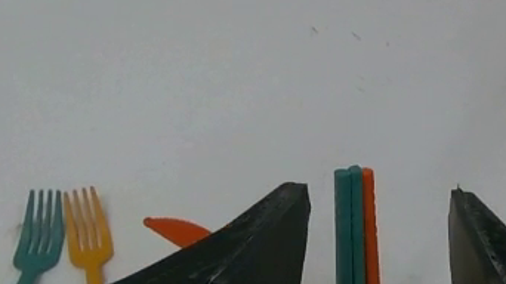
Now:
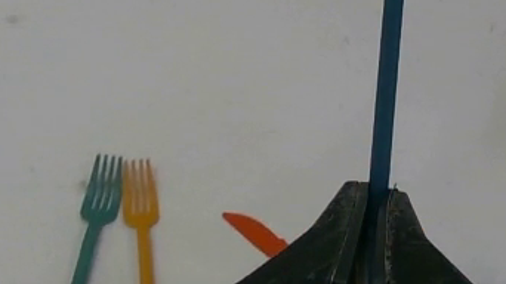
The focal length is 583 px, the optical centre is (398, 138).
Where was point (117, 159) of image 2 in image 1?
[55, 192]
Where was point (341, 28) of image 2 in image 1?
[305, 19]
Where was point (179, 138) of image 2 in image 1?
[130, 160]
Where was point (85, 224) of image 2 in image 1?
[18, 272]
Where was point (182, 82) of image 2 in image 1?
[130, 99]
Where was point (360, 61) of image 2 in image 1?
[331, 50]
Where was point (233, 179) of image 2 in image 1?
[196, 197]
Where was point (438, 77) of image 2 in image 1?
[421, 54]
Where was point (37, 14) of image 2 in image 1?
out of view
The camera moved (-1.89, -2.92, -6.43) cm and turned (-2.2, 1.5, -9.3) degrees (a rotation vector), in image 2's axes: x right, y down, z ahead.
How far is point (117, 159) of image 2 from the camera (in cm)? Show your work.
In image 1: (55, 192)
Lens distortion: small
Without the rotation = (55, 192) rotated by (2.2, -1.5, 9.3) degrees = (32, 112)
Shift in x = 32 - 117 = -85 px
Pixels from centre = 32 - 398 = -366 px
Depth = (focal length · move right - pixels from centre · move ahead) / shift = (583 · (-1.89) - (-366) · (-6.43)) / (-85) = (-1101.87 - 2353.38) / (-85) = -3455.25 / (-85) = 40.6 cm
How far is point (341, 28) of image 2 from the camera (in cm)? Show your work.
In image 1: (305, 19)
Lens distortion: small
Without the rotation = (305, 19) rotated by (2.2, -1.5, 9.3) degrees = (311, -20)
Shift in y = -20 - 28 = -48 px
Pixels from centre = -20 - 138 = -158 px
Depth = (focal length · move down - pixels from centre · move ahead) / shift = (583 · (-2.92) - (-158) · (-6.43)) / (-48) = (-1702.36 - 1015.94) / (-48) = -2718.3 / (-48) = 56.6 cm
